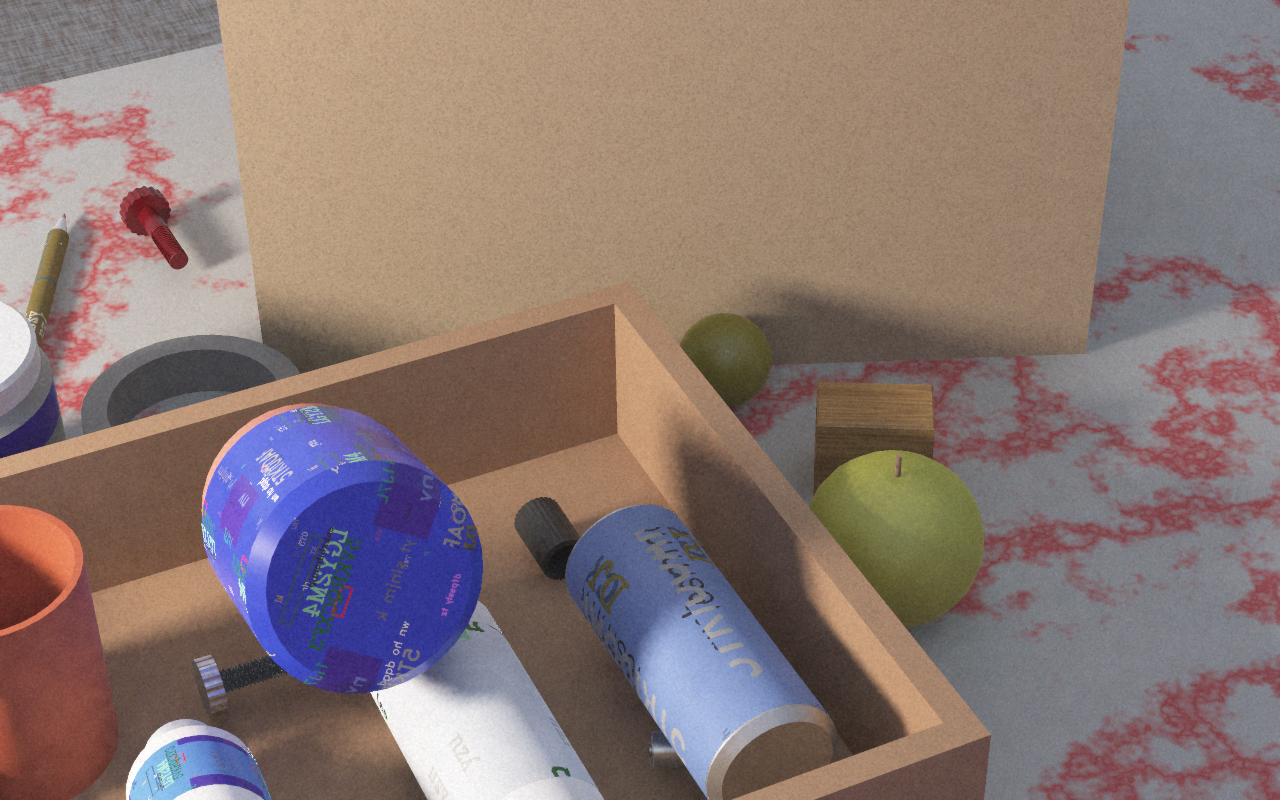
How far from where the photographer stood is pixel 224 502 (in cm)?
89.2

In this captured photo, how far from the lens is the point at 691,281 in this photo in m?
1.110

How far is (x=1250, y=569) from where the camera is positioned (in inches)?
40.45

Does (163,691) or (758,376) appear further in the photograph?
(758,376)

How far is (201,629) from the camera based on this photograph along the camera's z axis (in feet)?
3.289

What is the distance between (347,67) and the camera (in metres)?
1.033

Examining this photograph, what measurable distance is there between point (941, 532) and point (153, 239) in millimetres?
452

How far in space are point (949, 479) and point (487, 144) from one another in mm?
250

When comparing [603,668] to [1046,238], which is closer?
[603,668]

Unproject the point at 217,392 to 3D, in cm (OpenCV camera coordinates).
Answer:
(-19.4, -0.3, 113.0)

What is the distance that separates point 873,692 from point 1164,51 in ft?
1.906

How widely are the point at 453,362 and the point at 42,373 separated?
0.554 feet

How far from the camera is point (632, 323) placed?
1042mm

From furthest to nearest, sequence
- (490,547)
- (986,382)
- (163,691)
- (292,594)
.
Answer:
(986,382) → (490,547) → (163,691) → (292,594)

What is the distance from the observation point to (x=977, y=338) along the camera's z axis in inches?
44.76

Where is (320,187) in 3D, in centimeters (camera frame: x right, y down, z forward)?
(-13.9, -9.3, 107.0)

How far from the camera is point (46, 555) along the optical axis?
932 mm
